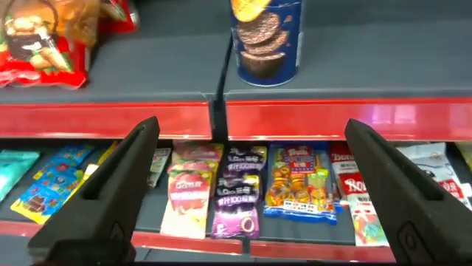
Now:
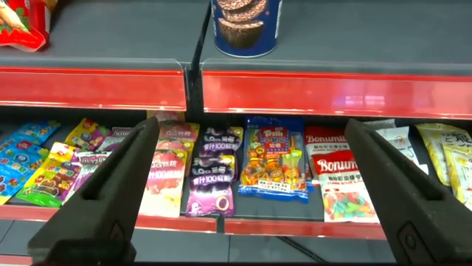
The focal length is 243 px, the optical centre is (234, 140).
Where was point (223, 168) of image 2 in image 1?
[248, 189]
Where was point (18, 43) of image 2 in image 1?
[62, 83]
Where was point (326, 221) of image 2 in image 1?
[358, 245]
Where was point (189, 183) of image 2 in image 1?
[214, 204]
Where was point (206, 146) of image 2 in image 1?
[230, 166]
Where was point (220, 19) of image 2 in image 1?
[242, 52]
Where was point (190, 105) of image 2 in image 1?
[215, 133]
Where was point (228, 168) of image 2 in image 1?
[253, 189]
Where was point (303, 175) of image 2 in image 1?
[330, 195]
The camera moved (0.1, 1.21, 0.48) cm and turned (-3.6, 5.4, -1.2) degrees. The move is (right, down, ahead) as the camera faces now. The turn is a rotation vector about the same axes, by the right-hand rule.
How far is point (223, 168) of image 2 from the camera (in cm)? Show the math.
Match in image 1: (248, 189)
Lens distortion: small
With the camera's turn undone = (248, 189) rotated by (3.6, -5.4, 1.2) degrees = (224, 173)
Disparity in y = 173 - 168 = 5 px, too small to triangulate
Estimated depth ≈ 60.0 cm
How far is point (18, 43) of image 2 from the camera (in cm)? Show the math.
Match in image 1: (62, 83)
Lens distortion: small
With the camera's turn undone = (62, 83) rotated by (3.6, -5.4, 1.2) degrees = (23, 57)
Disparity in y = 57 - 43 = 14 px
Pixels from centre = 57 - 140 = -83 px
Depth = (focal length * move down - pixels from centre * move ahead) / disparity = (243 * 1.21 - (-83) * 0.48) / 14 = (294.03 - (-39.84)) / 14 = 333.87 / 14 = 23.8 cm
